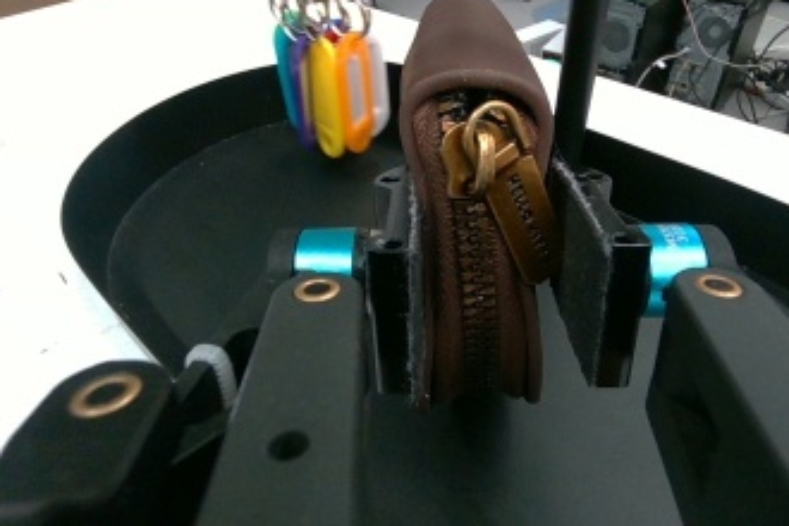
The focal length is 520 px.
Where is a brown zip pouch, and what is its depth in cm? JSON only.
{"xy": [474, 113], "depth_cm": 9.7}
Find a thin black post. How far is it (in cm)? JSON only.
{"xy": [594, 13], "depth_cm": 15.2}
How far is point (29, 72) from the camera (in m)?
0.317
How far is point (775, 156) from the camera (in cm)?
26.3
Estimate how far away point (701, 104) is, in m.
1.429
